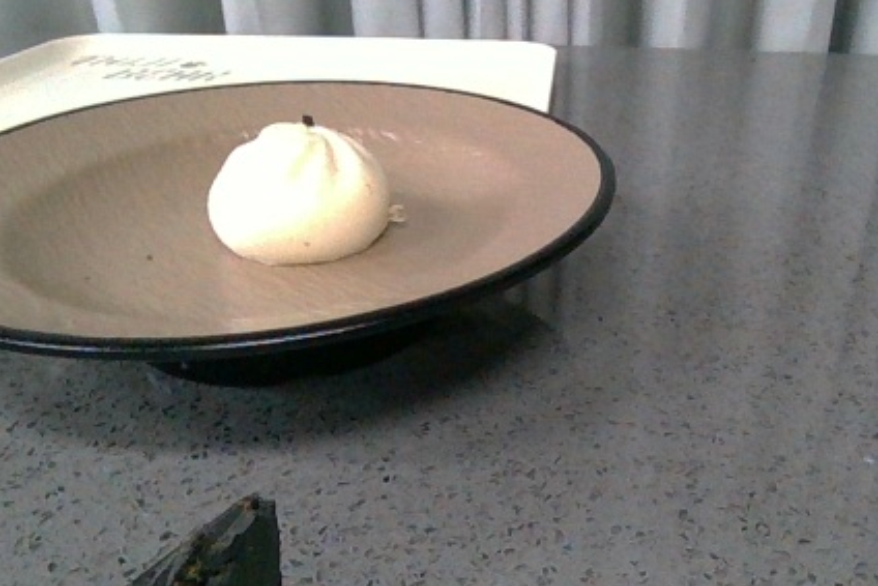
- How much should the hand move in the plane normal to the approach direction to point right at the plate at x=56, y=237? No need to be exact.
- left: 0.16 m, down: 0.04 m
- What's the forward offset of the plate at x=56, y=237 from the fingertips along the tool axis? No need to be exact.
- roughly 0.17 m
